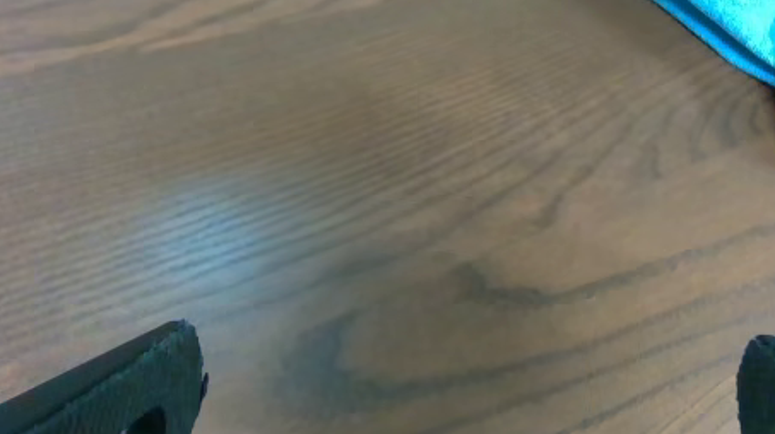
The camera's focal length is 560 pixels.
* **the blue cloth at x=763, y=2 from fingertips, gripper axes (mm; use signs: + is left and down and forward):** -196, -21, 312
